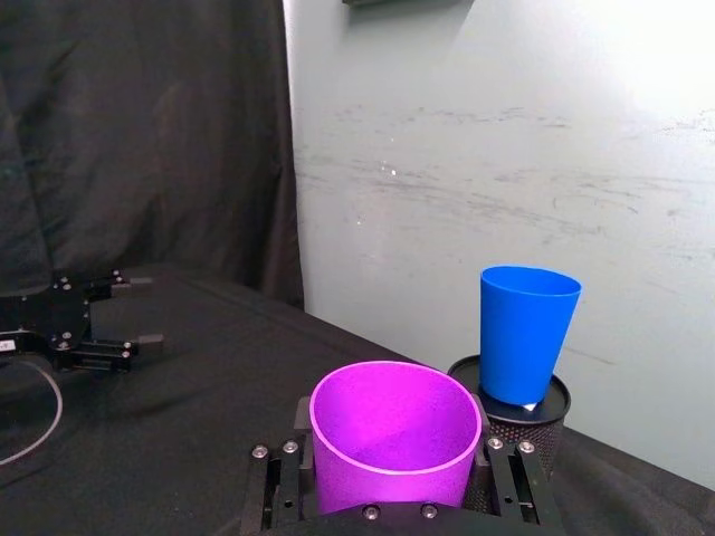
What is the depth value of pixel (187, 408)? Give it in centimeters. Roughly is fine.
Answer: 42 centimeters
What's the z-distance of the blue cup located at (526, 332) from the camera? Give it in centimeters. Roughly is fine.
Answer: 27 centimeters
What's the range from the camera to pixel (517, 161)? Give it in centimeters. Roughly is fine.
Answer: 66 centimeters
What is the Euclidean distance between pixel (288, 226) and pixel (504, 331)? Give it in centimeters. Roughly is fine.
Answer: 78 centimeters
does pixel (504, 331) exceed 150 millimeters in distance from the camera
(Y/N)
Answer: Y
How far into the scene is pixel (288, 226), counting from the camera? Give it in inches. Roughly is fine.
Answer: 40 inches
